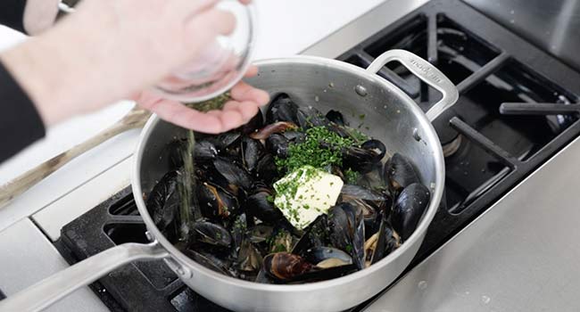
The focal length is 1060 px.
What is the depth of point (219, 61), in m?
0.822
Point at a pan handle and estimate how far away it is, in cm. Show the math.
Position in the image: (422, 75)
Edges: (385, 52), (455, 102)
Size in the image = √((455 − 385)² + (102 − 52)²) = 86 px
Physical size ≈ 8.3 cm
Depth = focal length × physical size / size in the image = 1060 × 8.3 / 86 = 102.3 cm
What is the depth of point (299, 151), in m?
1.002
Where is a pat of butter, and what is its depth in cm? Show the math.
Position in the image: (306, 194)
Edges: (278, 208), (340, 178)
Size in the image = √((340 − 278)² + (208 − 178)²) = 69 px
Physical size ≈ 6.2 cm
Depth = focal length × physical size / size in the image = 1060 × 6.2 / 69 = 95.2 cm
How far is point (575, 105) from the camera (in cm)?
109.1
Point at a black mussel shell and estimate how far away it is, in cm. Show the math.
Position in the image: (348, 231)
Edges: (339, 203), (360, 267)
Size in the image = √((360 − 339)² + (267 − 203)²) = 67 px
Physical size ≈ 6.0 cm
Depth = focal length × physical size / size in the image = 1060 × 6.0 / 67 = 94.9 cm
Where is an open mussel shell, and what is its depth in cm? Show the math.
Position in the image: (410, 209)
Edges: (399, 234), (420, 184)
Size in the image = √((420 − 399)² + (234 − 184)²) = 54 px
Physical size ≈ 4.9 cm
Depth = focal length × physical size / size in the image = 1060 × 4.9 / 54 = 96.2 cm
